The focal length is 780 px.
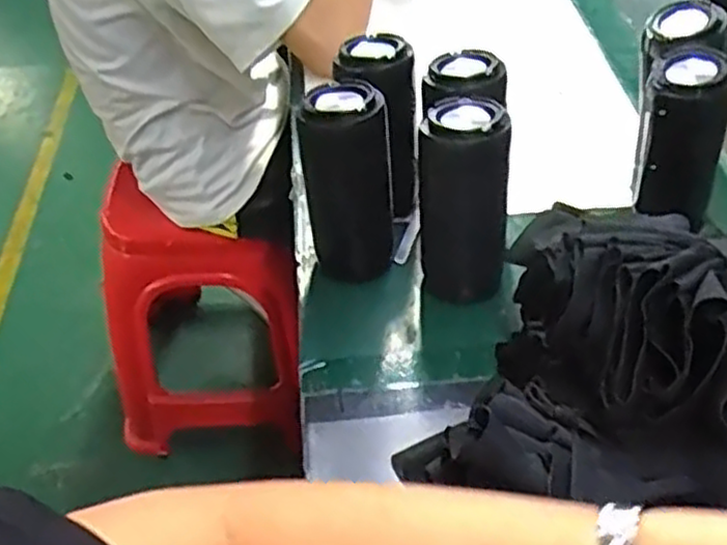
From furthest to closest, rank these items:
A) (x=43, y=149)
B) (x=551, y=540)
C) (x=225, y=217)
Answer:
1. (x=43, y=149)
2. (x=225, y=217)
3. (x=551, y=540)

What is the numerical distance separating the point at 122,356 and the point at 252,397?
0.210 metres

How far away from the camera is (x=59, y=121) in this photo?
168.9cm

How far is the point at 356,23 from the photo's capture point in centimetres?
77.6

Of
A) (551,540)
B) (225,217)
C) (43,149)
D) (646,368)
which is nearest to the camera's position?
(551,540)

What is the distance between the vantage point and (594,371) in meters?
0.404

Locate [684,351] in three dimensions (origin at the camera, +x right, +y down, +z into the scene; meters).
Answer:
(0.153, 0.038, 0.364)

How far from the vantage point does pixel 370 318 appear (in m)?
0.578

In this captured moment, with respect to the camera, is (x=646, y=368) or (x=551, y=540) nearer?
(x=551, y=540)

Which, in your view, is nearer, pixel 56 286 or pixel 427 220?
pixel 427 220

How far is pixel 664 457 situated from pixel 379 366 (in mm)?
220

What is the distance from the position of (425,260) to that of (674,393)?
250 mm

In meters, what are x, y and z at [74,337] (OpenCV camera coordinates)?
(-0.517, 0.116, 1.407)

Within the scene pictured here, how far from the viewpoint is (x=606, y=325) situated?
39.6 cm

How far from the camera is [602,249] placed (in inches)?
16.26

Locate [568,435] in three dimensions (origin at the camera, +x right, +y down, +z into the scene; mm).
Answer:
(108, 86, 406)

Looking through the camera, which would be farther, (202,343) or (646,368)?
(202,343)

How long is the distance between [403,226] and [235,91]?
16.38 inches

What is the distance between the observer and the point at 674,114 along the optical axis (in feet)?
1.781

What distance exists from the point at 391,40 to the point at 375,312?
20.0cm

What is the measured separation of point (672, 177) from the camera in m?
0.576

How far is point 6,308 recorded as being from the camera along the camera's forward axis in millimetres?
1379

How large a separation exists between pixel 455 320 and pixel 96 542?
0.392 meters
